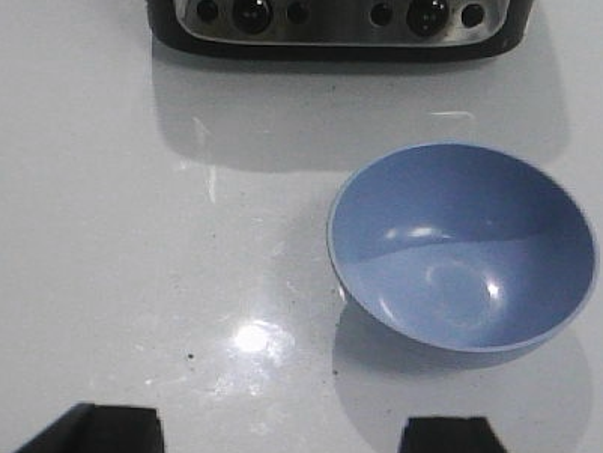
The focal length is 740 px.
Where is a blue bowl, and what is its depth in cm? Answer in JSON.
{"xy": [456, 241], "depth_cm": 43.2}
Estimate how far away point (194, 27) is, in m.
0.503
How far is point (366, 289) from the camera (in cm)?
41.4
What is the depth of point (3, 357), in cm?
39.7
